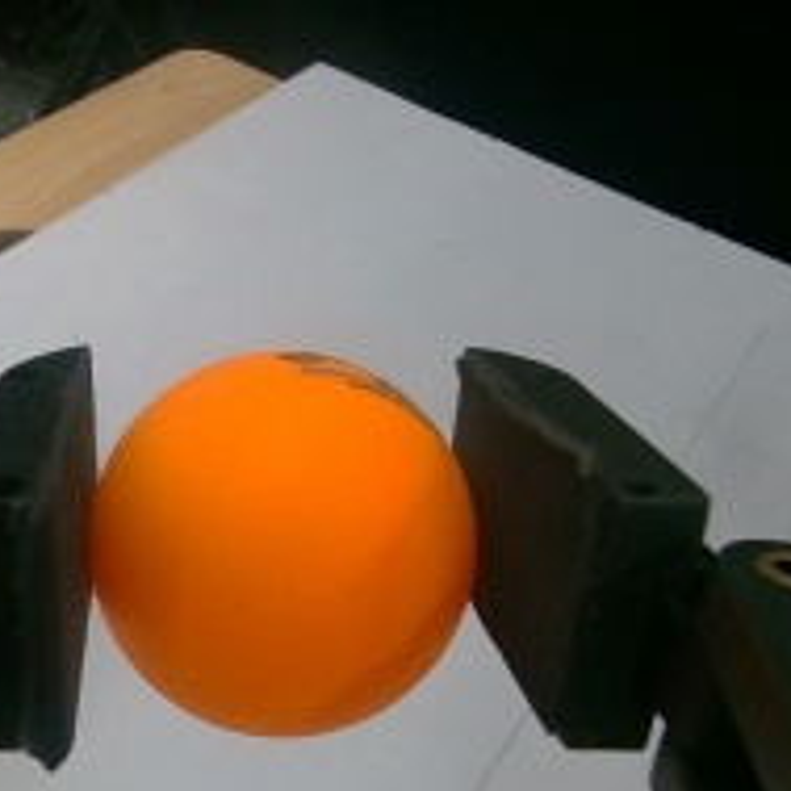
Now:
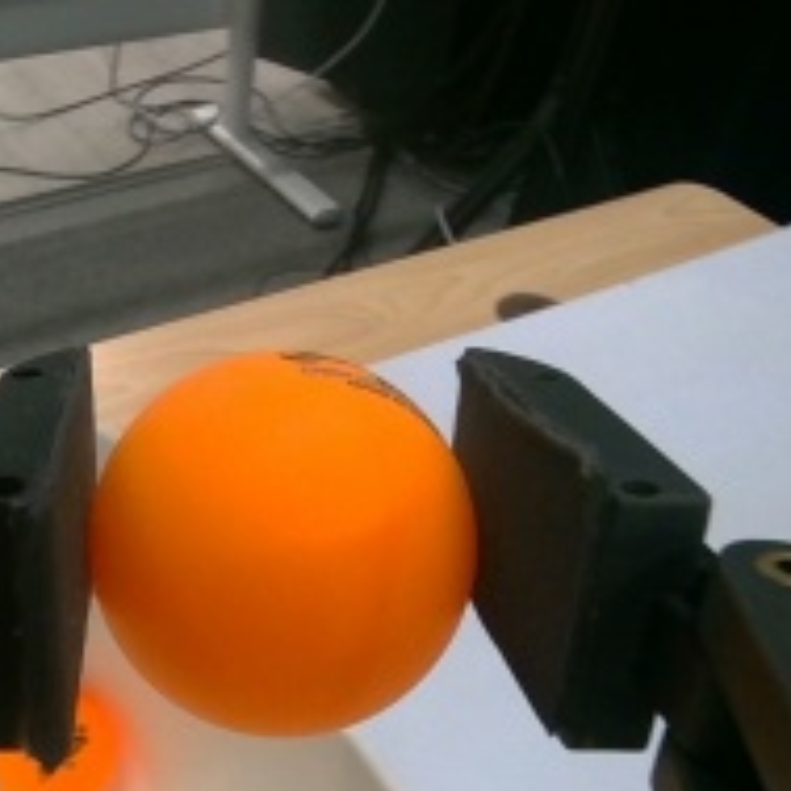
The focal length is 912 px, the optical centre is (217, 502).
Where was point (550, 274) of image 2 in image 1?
[28, 198]
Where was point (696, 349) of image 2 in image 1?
[185, 258]
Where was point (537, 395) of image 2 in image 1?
on the gripper
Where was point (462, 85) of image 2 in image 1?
out of view
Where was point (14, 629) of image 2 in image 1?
on the gripper
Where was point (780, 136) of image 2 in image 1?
out of view
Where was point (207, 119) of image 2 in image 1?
out of view
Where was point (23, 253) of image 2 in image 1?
out of view
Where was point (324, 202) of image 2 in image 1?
out of view
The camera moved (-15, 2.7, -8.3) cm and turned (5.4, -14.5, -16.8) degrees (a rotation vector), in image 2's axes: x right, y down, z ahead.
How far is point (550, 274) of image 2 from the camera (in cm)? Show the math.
Match in image 1: (28, 198)
Lens distortion: small
Without the rotation = (28, 198) rotated by (-5.4, 14.5, 16.8) degrees = (340, 285)
Shift in x = 340 - 550 = -210 px
Pixels from centre = 340 - 217 = 123 px
Depth = (focal length * move right - pixels from centre * move ahead) / shift = (912 * (-15) - 123 * (-8.3)) / (-210) = (-13680 - (-1020.9)) / (-210) = -12659.1 / (-210) = 60.3 cm
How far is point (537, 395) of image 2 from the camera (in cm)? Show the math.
Match in image 1: it moves with the camera, so can't triangulate
Estimated depth: about 9.7 cm
